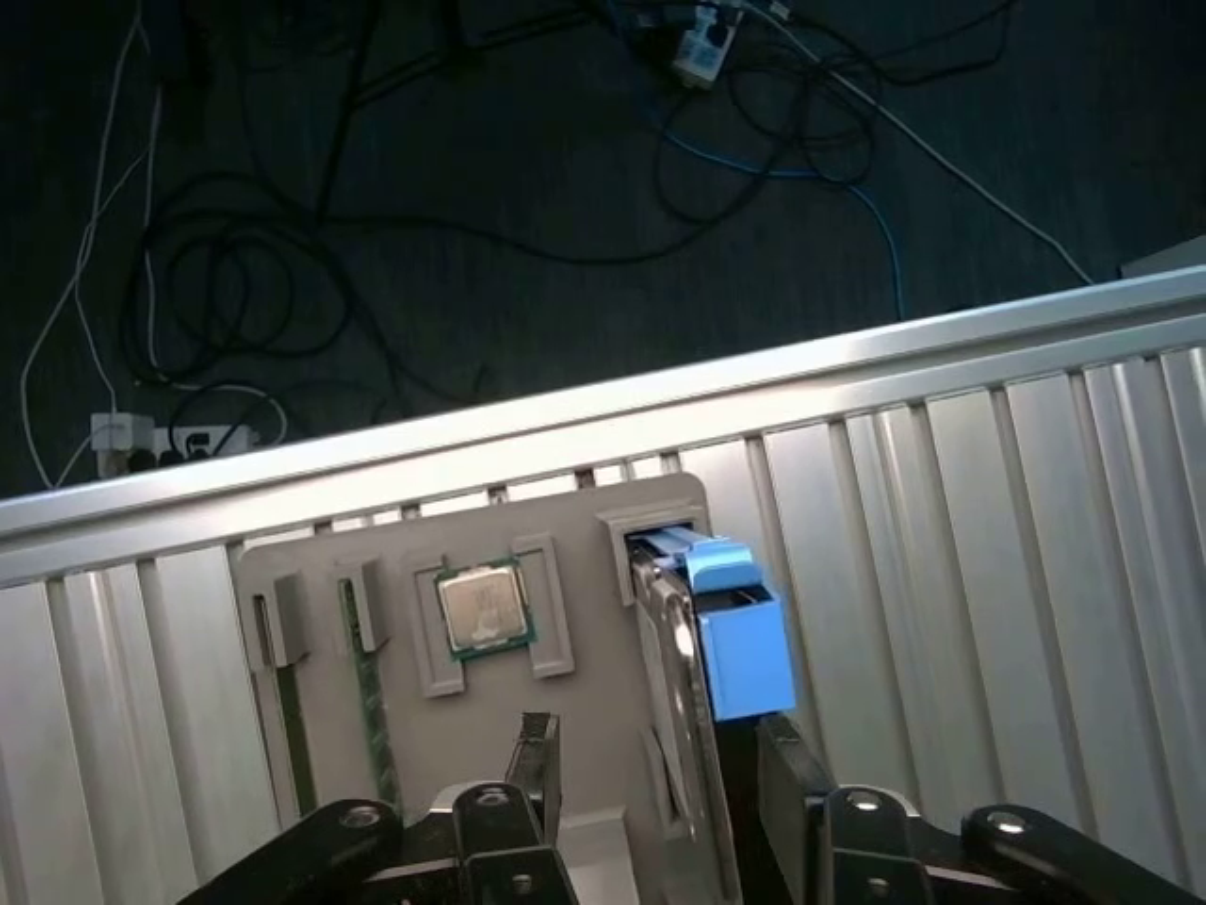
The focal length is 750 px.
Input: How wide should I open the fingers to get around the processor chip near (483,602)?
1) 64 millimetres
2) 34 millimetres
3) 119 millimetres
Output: 2)
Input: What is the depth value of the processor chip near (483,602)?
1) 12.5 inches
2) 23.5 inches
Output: 1)
